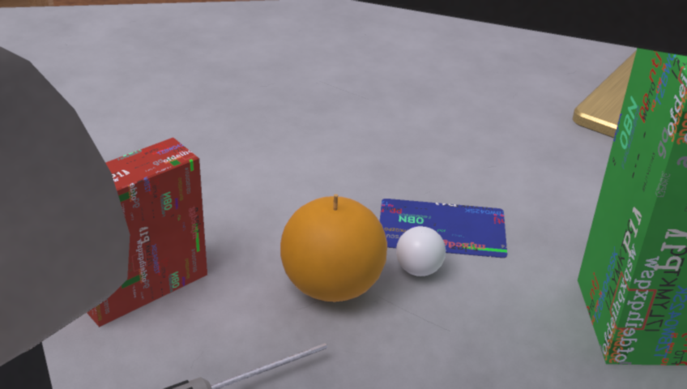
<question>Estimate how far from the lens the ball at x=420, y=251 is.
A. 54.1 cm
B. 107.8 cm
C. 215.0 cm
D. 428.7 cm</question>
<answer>A.</answer>
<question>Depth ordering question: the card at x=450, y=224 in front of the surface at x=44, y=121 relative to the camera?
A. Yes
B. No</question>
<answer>B.</answer>
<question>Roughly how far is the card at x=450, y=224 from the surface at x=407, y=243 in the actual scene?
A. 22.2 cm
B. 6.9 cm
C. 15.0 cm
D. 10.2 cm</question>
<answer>B.</answer>
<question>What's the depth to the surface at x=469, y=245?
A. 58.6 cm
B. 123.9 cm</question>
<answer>A.</answer>
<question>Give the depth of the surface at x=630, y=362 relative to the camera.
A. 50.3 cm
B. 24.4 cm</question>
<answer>A.</answer>
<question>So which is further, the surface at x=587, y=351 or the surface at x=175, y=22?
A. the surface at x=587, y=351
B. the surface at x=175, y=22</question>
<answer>B.</answer>
